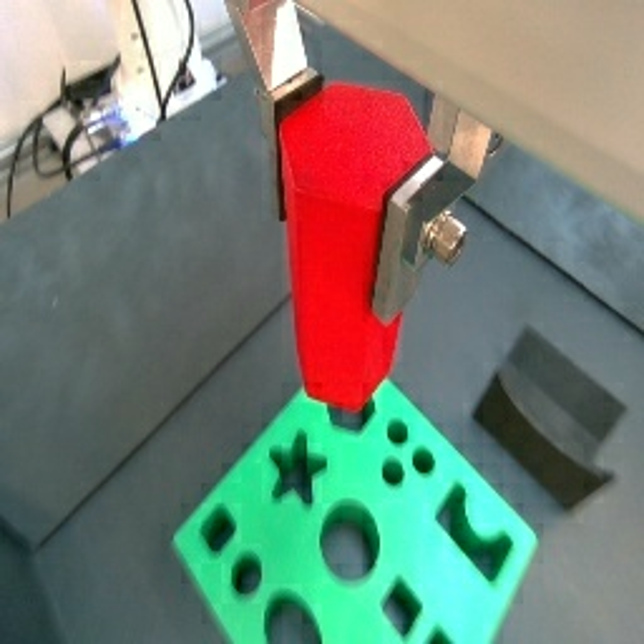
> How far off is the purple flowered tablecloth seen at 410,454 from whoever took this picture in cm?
I'd need a view that shows the purple flowered tablecloth, and this one doesn't.
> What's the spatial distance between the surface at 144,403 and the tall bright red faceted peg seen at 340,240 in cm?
~37.3 cm
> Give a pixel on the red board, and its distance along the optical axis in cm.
This photo doesn't show any red board.
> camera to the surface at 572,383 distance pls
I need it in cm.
45.3 cm, roughly.
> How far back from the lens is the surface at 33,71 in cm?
Approximately 67.6 cm.
